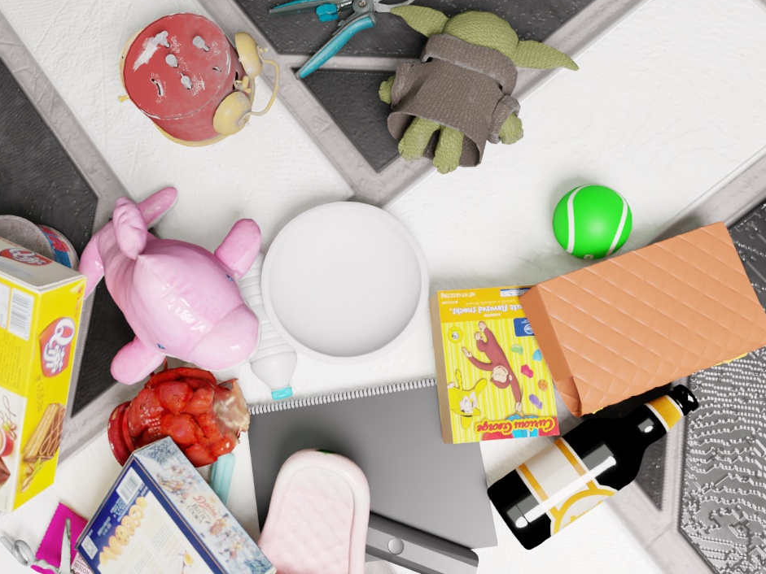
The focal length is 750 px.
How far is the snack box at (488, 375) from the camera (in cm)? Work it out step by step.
Endpoints: (484, 288), (497, 439)
Actual size: about 13.0 cm
Size in pixels = sqrt((497 - 484)^2 + (439 - 288)^2) = 152 px
Depth = focal length * actual size / size in pixels = 750 * 13.0 / 152 = 64.1 cm
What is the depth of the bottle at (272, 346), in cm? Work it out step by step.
Endpoints: (246, 273), (287, 398)
Actual size: about 12.3 cm
Size in pixels = sqrt((287 - 246)^2 + (398 - 273)^2) = 132 px
Depth = focal length * actual size / size in pixels = 750 * 12.3 / 132 = 69.9 cm
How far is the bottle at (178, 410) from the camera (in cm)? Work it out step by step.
Endpoints: (110, 416), (250, 416)
Actual size: about 12.7 cm
Size in pixels = 250 - 110 = 140 px
Depth = focal length * actual size / size in pixels = 750 * 12.7 / 140 = 68.0 cm
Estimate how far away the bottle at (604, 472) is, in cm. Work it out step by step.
Endpoints: (505, 523), (694, 394)
Actual size: about 18.7 cm
Size in pixels = sqrt((694 - 505)^2 + (523 - 394)^2) = 229 px
Depth = focal length * actual size / size in pixels = 750 * 18.7 / 229 = 61.2 cm
